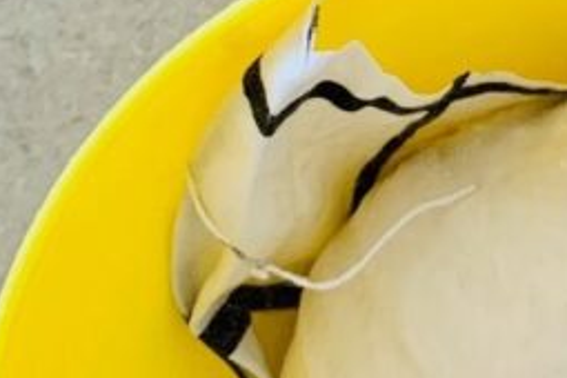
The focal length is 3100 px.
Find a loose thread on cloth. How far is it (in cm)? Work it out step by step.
Pixel: (303, 279)
Edge pixels: (212, 239), (474, 192)
Apparent size = √((474 − 212)² + (239 − 192)²) = 266 px
Real size ≈ 4.6 cm
Distance = focal length × real size ÷ apparent size = 3100 × 4.6 ÷ 266 = 53.6 cm
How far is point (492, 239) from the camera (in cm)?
53.7
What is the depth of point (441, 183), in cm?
55.0
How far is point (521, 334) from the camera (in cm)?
52.9
